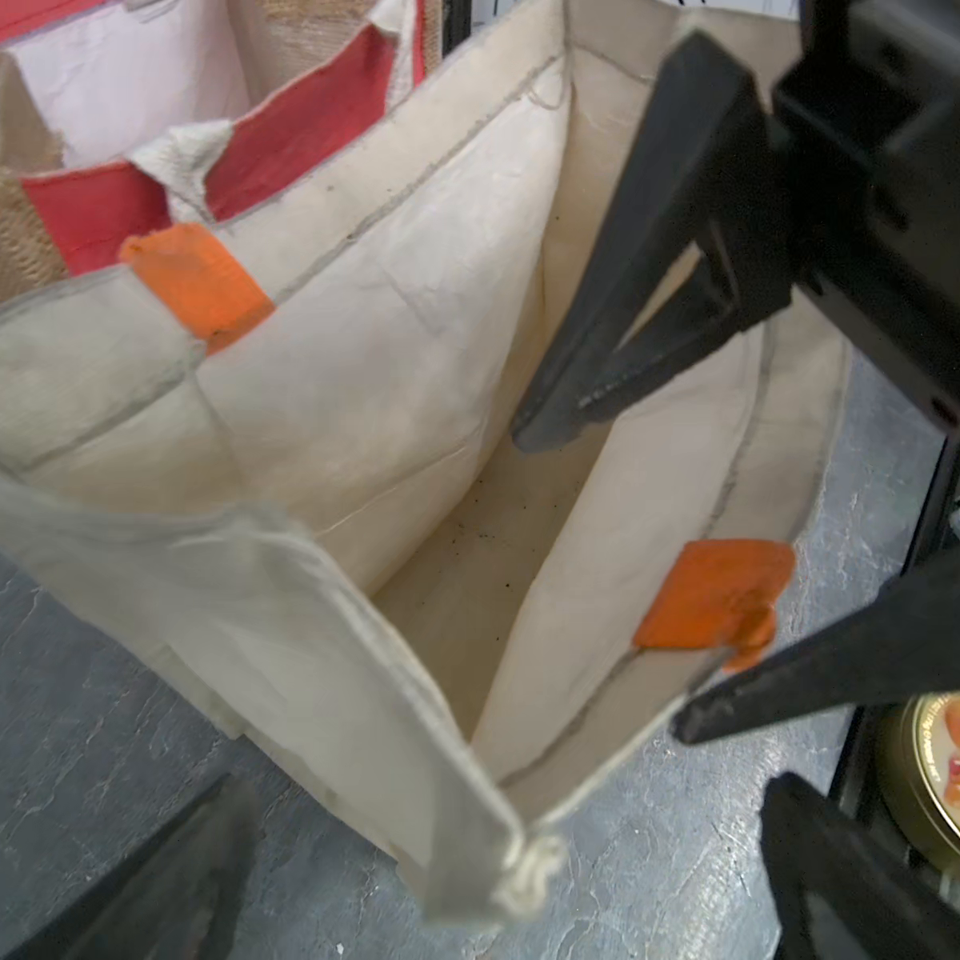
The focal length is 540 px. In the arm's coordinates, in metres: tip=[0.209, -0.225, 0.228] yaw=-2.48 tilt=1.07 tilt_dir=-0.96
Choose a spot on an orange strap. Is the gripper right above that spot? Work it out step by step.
Orange strap: at (184, 265)
Going straight down, the gripper lands at: (471, 844)
Offset right in the picture ≈ -0.093 m
Offset up in the picture ≈ 0.121 m
Picture right, in the arm's axes = (cos(yaw), sin(yaw)) = (cos(-2.48), sin(-2.48)) = (-0.789, -0.614)
Picture up, in the arm's axes = (-sin(yaw), cos(yaw)) = (0.614, -0.789)
Move = offset right × picture right + offset up × picture up = -0.093 × (-0.789, -0.614) + 0.121 × (0.614, -0.789) = (0.148, -0.038) m
New position = tip + move = (0.209, -0.225) + (0.148, -0.038) = (0.357, -0.263) m
Length of the move = √(0.148² + (-0.038)²) = 0.153 m
Lined up (within 0.02 m)? 0.153 ≥ 0.02, so no
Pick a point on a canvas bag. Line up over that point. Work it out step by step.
Canvas bag: at (46, 438)
Going straight down, the gripper lands at: (471, 844)
Offset right in the picture ≈ -0.102 m
Offset up in the picture ≈ 0.061 m
Picture right, in the arm's axes = (cos(yaw), sin(yaw)) = (cos(-2.48), sin(-2.48)) = (-0.789, -0.614)
Picture up, in the arm's axes = (-sin(yaw), cos(yaw)) = (0.614, -0.789)
Move = offset right × picture right + offset up × picture up = -0.102 × (-0.789, -0.614) + 0.061 × (0.614, -0.789) = (0.118, 0.014) m
New position = tip + move = (0.209, -0.225) + (0.118, 0.014) = (0.327, -0.211) m
Length of the move = √(0.118² + 0.014²) = 0.119 m
Lined up before moving (within 0.02 m)? 0.119 ≥ 0.02, so no
